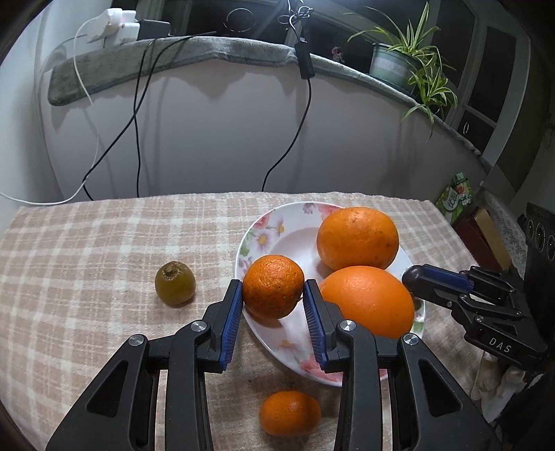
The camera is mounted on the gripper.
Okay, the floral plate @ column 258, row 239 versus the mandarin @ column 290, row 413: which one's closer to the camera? The mandarin
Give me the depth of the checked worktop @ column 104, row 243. 6 inches
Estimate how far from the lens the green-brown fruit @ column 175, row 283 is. 5 inches
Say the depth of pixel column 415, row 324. 6 inches
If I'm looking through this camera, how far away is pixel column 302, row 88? 12 inches
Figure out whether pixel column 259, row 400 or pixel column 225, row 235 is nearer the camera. Pixel column 259, row 400
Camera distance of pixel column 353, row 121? 15 inches
